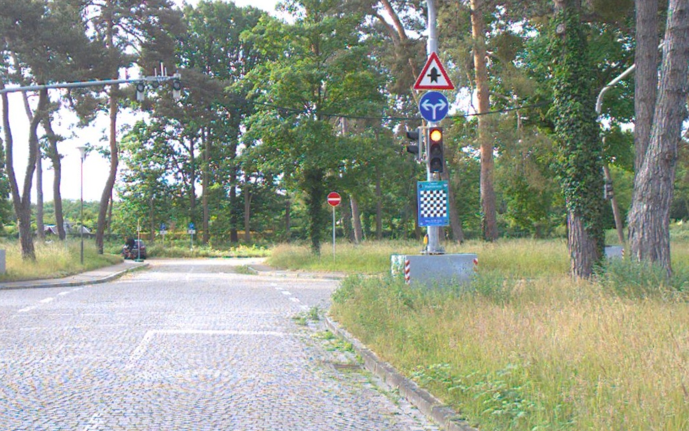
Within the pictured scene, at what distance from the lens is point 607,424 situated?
6.75m

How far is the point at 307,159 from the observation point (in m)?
48.7

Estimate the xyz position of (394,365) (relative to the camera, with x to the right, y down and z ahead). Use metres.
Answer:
(0.60, 1.73, 13.02)

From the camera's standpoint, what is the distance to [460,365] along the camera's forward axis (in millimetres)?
10840

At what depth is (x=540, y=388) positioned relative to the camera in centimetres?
832

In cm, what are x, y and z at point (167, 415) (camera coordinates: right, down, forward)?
(-153, 164, 909)

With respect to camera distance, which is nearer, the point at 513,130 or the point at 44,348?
the point at 44,348

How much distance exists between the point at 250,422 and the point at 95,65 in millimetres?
35439

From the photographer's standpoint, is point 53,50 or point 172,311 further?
point 53,50

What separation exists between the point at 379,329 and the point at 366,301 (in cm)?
229

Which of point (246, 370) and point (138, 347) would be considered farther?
point (138, 347)

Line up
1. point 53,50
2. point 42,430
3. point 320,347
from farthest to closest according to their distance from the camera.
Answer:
1. point 53,50
2. point 320,347
3. point 42,430

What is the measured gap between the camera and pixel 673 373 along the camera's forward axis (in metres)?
6.74

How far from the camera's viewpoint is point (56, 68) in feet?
135

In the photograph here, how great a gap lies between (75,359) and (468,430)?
6.29 meters

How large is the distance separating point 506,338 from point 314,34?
43301 mm

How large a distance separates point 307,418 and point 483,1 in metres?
19.1

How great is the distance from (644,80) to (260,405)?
14473 mm

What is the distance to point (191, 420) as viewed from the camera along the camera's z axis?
8.96 meters

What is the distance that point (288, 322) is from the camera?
1984 cm

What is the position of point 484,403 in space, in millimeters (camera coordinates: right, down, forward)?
(1202, 1544, 9334)

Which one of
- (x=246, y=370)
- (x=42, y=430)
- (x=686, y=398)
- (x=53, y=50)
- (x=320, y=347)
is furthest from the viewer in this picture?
(x=53, y=50)

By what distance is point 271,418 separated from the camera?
361 inches
